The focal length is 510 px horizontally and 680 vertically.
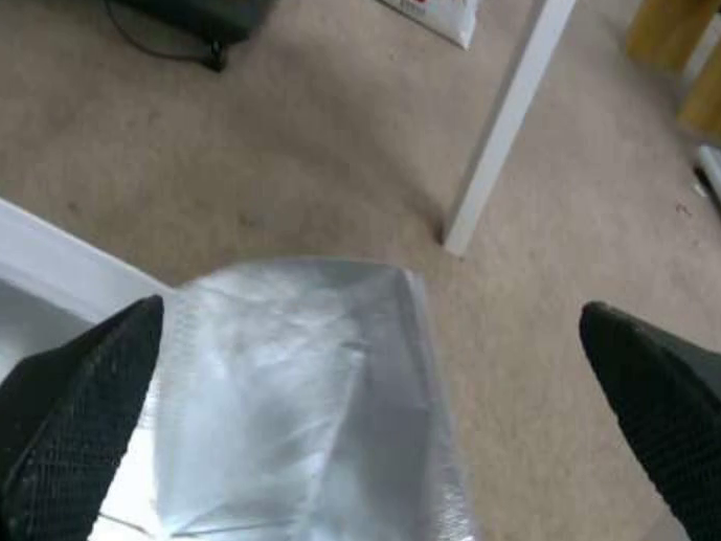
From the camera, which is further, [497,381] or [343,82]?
[343,82]

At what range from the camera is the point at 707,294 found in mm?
901

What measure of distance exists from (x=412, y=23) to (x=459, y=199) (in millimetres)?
641

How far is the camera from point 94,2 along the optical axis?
82.6cm

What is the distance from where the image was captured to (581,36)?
1.597 meters

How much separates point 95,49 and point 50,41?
62 mm

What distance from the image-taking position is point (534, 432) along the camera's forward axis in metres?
0.573

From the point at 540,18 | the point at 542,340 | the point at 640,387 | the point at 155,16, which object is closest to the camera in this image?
the point at 640,387

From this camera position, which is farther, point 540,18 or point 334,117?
point 334,117

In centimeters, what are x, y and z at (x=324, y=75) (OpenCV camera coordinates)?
(-6.7, -26.7, 93.8)

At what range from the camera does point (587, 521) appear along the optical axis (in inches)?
20.66

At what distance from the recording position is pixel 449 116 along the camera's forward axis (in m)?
1.000

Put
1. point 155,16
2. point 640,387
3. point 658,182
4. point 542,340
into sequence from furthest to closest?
point 658,182 → point 155,16 → point 542,340 → point 640,387

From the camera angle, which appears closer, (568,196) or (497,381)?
(497,381)

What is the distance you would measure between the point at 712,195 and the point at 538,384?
2.714ft

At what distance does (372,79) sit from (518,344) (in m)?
0.514

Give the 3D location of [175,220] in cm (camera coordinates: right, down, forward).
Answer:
(-22.6, -4.5, 60.4)

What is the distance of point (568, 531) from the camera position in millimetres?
511

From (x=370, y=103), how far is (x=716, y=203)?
0.802 metres

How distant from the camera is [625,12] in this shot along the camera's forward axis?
2006 mm

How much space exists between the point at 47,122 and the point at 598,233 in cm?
86.1

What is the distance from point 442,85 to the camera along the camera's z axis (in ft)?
3.524

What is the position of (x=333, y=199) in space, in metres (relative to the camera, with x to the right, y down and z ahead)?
(-0.040, -0.075, 0.730)
